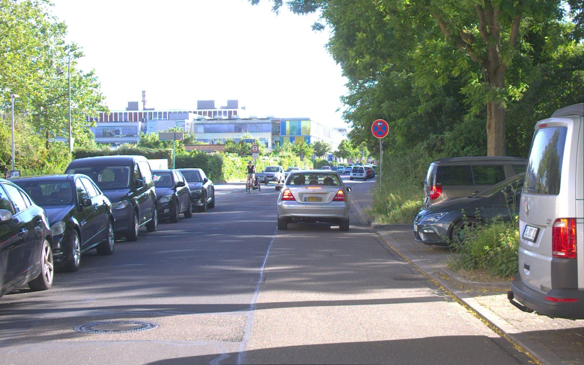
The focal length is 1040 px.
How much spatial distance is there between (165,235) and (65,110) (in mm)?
48757

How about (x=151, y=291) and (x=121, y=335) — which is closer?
(x=121, y=335)

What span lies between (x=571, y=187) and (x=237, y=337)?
3.25 metres

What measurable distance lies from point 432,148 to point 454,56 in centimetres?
1317

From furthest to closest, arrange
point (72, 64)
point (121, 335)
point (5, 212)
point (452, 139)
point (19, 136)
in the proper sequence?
point (72, 64) → point (19, 136) → point (452, 139) → point (5, 212) → point (121, 335)

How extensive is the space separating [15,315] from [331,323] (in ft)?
11.0

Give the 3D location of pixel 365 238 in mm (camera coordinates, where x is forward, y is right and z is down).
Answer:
(22249, 1606, 1256)

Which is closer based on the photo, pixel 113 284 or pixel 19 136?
pixel 113 284

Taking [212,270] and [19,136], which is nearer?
[212,270]

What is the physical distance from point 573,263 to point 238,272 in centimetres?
762

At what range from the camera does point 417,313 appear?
1114 cm

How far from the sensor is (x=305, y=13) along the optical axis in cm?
3308

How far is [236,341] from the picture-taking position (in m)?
9.16

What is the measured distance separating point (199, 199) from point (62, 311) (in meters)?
20.2

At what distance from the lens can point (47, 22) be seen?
60724 millimetres

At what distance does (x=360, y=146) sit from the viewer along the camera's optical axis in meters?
55.8

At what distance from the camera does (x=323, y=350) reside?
28.8ft

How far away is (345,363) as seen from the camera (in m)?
8.19

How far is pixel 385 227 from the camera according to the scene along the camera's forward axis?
25.2 meters

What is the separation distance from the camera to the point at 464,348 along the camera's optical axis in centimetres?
894

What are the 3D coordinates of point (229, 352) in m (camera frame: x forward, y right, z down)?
(8.58, -0.50, 1.42)

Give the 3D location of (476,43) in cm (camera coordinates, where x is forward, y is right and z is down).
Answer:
(2690, 481, -348)

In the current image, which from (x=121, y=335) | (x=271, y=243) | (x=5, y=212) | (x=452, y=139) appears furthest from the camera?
(x=452, y=139)
